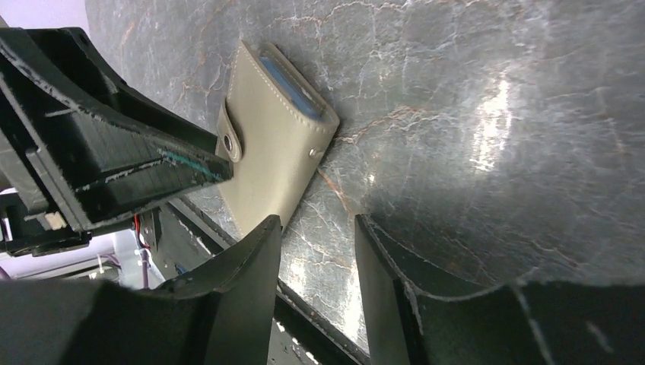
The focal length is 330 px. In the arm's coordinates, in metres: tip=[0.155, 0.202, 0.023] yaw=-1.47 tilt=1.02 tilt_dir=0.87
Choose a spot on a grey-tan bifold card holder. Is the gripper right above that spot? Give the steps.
Grey-tan bifold card holder: at (276, 121)
Where the gripper would land: (345, 213)
Error right in the picture: about -0.026 m
Error up in the picture: about 0.045 m
Picture right, in the arm's axes = (cos(yaw), sin(yaw)) = (cos(-1.47), sin(-1.47)) = (0.101, -0.995)
Picture up, in the arm's axes = (-sin(yaw), cos(yaw)) = (0.995, 0.101)
Move = error right * picture right + error up * picture up = -0.026 * (0.101, -0.995) + 0.045 * (0.995, 0.101) = (0.042, 0.030) m
New position = tip + move = (0.155, 0.202) + (0.042, 0.030) = (0.197, 0.232) m
Distance to move = sqrt(0.042^2 + 0.030^2) = 0.052 m
Lined up (within 0.02 m)? 0.052 >= 0.02, so no
